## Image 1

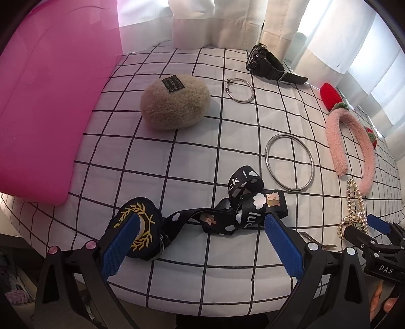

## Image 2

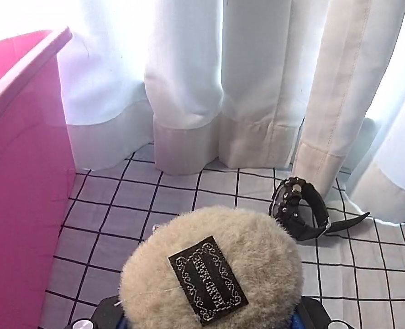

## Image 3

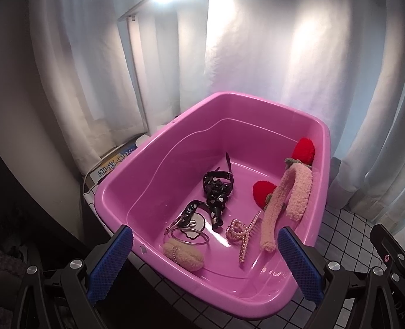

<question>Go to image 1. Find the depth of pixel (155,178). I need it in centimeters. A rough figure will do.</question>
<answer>15</answer>
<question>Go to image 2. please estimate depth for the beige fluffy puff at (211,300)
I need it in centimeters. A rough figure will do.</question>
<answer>8</answer>
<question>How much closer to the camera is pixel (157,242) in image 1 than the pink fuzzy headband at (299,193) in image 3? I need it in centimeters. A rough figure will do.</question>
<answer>11</answer>
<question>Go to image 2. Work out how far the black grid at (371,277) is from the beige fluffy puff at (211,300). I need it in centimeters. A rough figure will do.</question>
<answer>27</answer>
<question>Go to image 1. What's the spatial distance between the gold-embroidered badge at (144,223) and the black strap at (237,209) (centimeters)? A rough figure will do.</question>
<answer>8</answer>
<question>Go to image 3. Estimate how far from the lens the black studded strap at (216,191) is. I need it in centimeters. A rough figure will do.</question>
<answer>38</answer>
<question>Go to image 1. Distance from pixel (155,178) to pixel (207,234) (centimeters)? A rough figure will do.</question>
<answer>7</answer>
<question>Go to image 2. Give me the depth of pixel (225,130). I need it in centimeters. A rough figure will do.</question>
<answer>33</answer>
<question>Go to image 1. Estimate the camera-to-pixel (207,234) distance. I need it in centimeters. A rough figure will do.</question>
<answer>13</answer>
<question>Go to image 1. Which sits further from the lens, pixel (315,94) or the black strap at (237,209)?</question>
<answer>pixel (315,94)</answer>
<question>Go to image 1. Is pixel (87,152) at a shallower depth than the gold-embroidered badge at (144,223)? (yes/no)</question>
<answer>No</answer>
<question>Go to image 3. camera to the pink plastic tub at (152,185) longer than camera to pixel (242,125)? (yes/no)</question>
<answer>No</answer>
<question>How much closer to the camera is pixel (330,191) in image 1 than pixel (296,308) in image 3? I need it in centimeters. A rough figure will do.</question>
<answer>6</answer>
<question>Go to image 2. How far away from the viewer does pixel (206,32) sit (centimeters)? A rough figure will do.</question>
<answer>25</answer>
